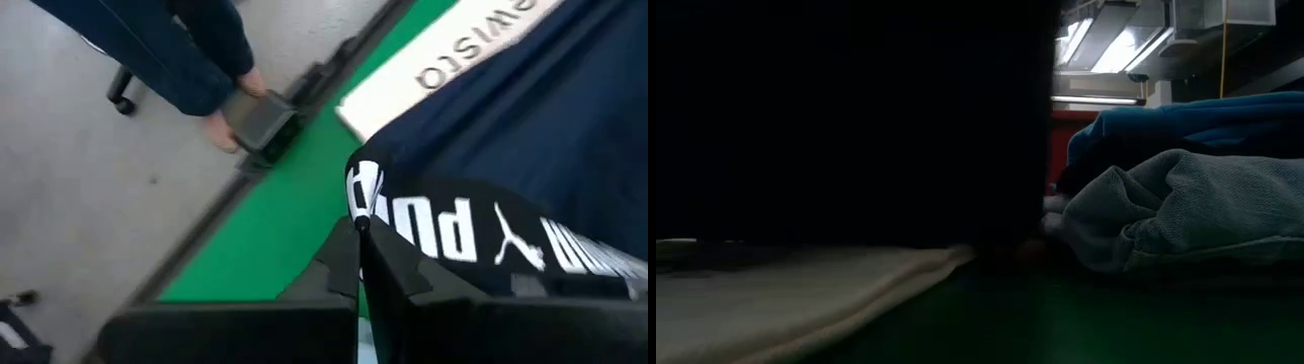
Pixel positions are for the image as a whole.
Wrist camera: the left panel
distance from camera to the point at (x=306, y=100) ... 278 millimetres
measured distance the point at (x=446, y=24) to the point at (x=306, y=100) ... 140 millimetres
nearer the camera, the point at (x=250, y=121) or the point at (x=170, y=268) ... the point at (x=250, y=121)
